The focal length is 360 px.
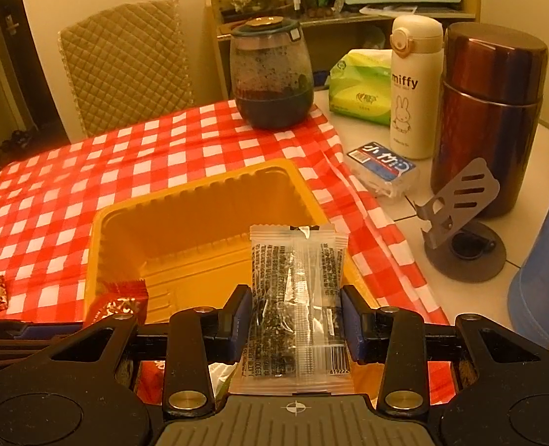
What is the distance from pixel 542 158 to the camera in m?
0.430

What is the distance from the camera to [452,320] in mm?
285

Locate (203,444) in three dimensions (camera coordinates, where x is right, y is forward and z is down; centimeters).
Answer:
(-1.1, 4.9, 3.4)

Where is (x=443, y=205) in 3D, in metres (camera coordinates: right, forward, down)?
(0.160, 0.325, -0.015)

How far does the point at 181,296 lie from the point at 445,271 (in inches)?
9.94

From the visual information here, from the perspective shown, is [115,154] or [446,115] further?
[115,154]

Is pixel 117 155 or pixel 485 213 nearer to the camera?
pixel 485 213

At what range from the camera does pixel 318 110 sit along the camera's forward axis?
58.4 centimetres

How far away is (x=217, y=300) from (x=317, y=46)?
4.225 ft

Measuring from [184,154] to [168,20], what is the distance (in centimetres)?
76.0

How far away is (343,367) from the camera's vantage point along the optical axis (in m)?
0.120

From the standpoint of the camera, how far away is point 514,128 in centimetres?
29.1

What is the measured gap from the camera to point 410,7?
3.271 feet

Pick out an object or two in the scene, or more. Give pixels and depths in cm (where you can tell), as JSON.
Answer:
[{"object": "small blue box", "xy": [383, 160], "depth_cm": 41.7}, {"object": "tissue pack", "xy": [358, 86], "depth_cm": 53.6}, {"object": "dark glass jar", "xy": [272, 76]}, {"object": "brown metal flask", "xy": [489, 110], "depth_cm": 29.2}, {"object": "white miffy bottle", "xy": [412, 86], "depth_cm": 39.4}, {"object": "grey phone stand", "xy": [464, 219], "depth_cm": 28.7}]

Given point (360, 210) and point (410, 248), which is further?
point (360, 210)

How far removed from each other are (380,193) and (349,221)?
0.060 meters

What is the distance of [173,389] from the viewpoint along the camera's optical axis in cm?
6.3

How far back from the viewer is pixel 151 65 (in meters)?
1.098
